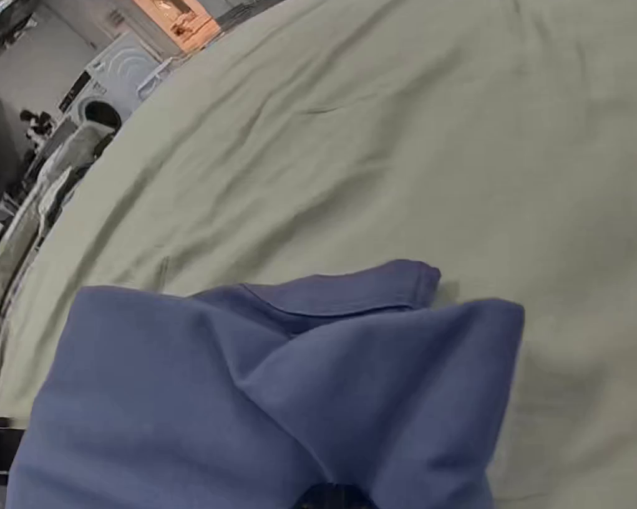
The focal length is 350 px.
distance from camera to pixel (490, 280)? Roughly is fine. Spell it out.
eleven centimetres
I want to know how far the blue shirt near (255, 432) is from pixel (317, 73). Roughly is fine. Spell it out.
thirty centimetres
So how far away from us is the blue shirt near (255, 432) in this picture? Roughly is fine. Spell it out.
ten centimetres
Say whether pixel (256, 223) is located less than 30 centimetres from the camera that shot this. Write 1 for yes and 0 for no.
1
